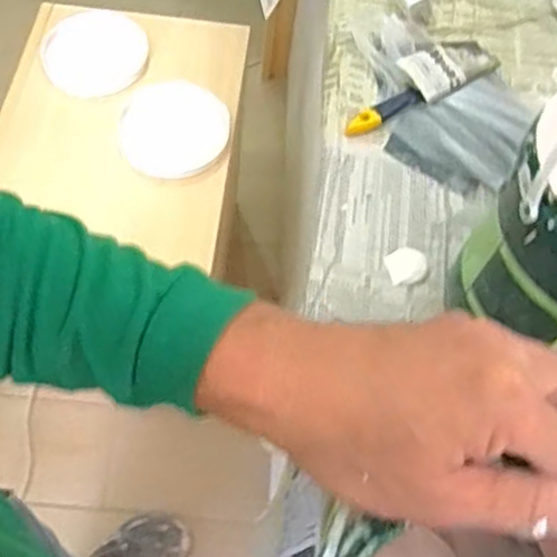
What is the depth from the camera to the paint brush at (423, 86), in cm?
74.3
